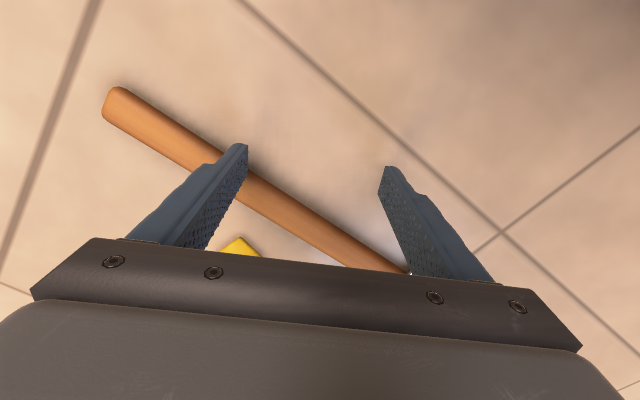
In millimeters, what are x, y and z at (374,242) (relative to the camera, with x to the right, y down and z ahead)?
(51, 40, 262)

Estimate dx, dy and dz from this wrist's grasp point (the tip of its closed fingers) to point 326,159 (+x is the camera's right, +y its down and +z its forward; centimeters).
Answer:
(0.8, -1.0, 1.6)

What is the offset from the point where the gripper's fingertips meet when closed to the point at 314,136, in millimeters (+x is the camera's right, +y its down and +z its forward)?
(-1, -27, 8)

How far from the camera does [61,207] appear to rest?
0.241m

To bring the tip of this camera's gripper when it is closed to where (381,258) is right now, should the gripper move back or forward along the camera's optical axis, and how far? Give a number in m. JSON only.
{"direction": "forward", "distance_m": 0.051}

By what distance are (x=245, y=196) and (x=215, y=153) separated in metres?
0.039

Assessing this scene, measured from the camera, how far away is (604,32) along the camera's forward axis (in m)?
0.185

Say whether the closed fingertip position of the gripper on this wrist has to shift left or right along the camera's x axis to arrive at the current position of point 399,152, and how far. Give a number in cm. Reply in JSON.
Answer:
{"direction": "right", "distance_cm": 6.6}

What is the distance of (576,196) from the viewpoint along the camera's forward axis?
241 millimetres

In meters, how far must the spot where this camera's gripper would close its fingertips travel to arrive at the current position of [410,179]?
0.082

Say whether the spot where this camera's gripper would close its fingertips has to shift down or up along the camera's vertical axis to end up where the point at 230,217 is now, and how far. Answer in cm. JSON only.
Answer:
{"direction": "down", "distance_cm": 3.8}

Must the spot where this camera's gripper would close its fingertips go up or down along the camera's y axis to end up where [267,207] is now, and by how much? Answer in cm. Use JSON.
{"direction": "down", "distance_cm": 2.8}

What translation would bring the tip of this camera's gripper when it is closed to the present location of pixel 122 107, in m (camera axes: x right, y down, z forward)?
(-0.131, -0.041, -0.017)

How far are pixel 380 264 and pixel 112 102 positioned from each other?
242 millimetres

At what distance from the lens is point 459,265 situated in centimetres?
10.8

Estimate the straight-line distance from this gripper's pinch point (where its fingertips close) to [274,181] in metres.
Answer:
0.043

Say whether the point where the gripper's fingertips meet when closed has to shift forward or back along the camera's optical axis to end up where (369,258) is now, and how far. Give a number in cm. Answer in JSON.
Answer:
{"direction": "forward", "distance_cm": 4.6}

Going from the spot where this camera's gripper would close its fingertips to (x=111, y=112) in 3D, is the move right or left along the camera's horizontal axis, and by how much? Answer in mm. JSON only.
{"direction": "left", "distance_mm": 139}

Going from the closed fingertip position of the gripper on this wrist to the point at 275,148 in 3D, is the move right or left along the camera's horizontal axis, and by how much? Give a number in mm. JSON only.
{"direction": "left", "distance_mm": 32}
